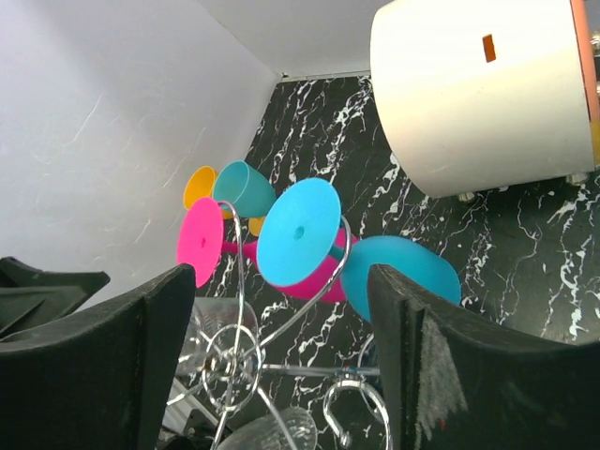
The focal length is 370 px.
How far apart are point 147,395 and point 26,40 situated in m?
0.701

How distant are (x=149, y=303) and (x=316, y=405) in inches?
20.62

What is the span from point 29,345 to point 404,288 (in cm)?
9.2

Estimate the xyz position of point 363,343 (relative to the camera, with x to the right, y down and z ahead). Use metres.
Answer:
(0.092, 0.170, 0.544)

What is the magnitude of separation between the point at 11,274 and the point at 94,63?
16.19 inches

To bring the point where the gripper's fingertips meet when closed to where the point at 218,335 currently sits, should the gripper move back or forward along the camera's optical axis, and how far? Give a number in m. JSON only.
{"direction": "forward", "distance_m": 0.118}

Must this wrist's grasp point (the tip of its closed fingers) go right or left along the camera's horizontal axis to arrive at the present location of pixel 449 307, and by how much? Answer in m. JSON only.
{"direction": "right", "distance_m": 0.047}

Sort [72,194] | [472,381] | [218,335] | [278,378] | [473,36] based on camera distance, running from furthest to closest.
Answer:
[72,194]
[278,378]
[473,36]
[218,335]
[472,381]

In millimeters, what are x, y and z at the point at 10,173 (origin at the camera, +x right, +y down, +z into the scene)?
(-474, -89, 596)

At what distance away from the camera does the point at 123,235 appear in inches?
29.26

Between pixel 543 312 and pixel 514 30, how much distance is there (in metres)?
0.306

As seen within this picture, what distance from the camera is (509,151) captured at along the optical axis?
34.0 centimetres

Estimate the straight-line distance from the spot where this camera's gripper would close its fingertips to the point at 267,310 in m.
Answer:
0.549

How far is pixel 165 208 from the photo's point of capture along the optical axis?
79.4 cm

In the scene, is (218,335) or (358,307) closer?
(218,335)

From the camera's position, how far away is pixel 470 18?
0.312 metres

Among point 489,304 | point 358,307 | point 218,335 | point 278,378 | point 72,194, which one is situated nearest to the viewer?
point 218,335

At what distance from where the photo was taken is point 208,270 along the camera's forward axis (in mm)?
282

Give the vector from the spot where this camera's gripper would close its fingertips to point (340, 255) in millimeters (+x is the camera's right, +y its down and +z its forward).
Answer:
(32, -1, 72)

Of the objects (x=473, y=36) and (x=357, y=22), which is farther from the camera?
(x=357, y=22)

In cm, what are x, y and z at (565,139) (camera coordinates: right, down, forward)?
(22.7, -7.7, 31.3)

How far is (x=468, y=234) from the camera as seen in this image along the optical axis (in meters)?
0.501

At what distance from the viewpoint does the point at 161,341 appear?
11.0cm

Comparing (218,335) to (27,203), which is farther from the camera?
(27,203)

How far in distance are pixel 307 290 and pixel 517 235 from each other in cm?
35.6

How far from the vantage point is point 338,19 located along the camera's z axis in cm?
64.3

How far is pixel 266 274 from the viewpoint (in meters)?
0.238
